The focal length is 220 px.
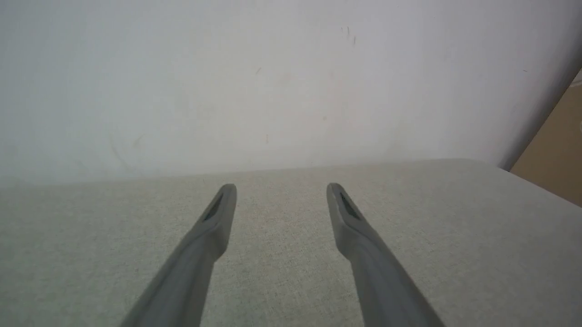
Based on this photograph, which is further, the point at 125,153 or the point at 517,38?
the point at 517,38

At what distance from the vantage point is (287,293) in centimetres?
15.6

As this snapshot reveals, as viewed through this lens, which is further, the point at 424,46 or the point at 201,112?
the point at 424,46

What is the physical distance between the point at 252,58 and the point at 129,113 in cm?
21.3

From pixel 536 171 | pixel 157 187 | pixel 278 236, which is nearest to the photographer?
pixel 278 236

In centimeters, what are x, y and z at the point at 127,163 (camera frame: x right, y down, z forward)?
(-28.1, 0.8, 38.6)

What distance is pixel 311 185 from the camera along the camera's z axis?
11.84 inches

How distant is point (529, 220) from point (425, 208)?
0.517 ft

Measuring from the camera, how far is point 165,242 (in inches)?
7.35

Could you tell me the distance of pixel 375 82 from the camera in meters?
0.488

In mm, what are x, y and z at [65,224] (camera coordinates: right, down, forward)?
(-203, 59, 195)

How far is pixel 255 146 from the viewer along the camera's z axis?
0.461 m

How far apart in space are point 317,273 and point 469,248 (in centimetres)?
16.3

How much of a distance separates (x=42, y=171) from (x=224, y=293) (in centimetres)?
40.7

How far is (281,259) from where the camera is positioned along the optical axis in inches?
7.18

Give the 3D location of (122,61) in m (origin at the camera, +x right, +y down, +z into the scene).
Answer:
(-0.240, -0.139, 0.314)

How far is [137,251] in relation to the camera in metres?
0.175

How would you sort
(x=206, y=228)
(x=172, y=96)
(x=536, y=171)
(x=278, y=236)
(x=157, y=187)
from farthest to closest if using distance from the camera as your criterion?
(x=536, y=171) > (x=172, y=96) > (x=157, y=187) > (x=278, y=236) > (x=206, y=228)

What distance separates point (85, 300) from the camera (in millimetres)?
136

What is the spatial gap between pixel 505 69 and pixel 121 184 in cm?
95.7

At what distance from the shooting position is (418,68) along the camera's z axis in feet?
1.674

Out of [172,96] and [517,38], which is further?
[517,38]

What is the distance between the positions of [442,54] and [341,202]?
60.2 centimetres
